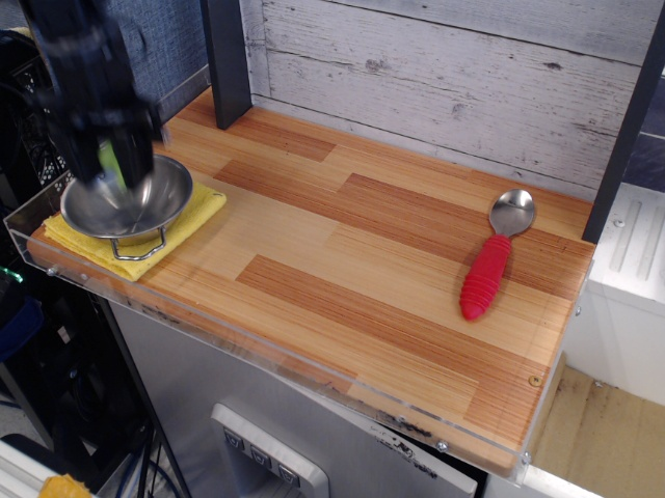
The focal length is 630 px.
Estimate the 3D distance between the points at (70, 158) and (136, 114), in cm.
6.1
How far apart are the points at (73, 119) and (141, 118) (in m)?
0.055
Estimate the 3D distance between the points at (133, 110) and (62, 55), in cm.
5.3
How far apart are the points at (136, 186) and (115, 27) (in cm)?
10.7
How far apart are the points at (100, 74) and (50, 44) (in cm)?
3.4
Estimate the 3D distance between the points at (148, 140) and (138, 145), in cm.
0.9
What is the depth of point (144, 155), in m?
0.457
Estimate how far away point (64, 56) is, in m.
0.397
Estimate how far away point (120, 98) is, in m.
0.428
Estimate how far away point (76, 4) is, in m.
0.379
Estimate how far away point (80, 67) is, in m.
0.399
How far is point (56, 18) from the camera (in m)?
0.382
